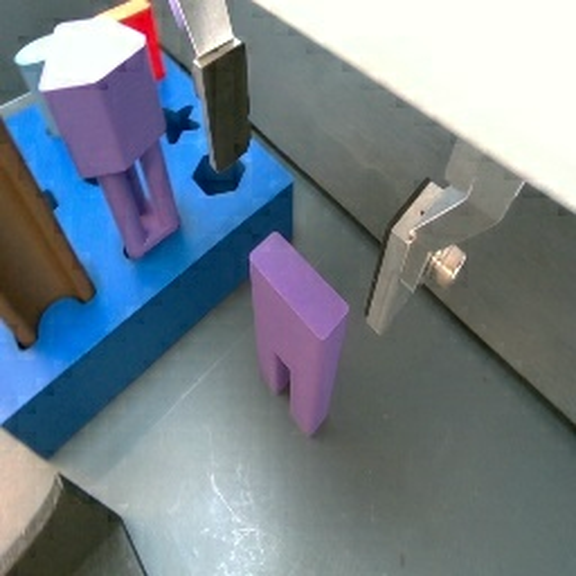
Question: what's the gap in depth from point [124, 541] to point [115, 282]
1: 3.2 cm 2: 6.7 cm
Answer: 1: 3.2 cm

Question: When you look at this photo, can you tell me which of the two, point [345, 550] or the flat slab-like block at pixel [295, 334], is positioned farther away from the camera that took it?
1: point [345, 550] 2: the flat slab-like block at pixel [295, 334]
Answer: 1: point [345, 550]

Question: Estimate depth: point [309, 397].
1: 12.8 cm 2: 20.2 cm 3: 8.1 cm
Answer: 2: 20.2 cm

